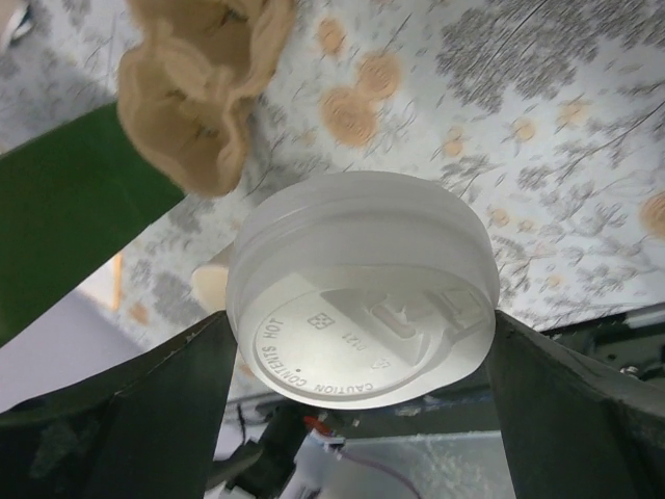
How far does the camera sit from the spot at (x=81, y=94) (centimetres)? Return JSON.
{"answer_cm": 45.2}

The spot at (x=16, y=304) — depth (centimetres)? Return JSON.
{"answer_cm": 35.2}

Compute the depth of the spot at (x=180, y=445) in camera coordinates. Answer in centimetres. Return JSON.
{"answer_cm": 10.0}

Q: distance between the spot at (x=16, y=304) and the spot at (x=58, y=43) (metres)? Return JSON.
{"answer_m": 0.236}

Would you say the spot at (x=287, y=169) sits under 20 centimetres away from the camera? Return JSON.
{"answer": false}

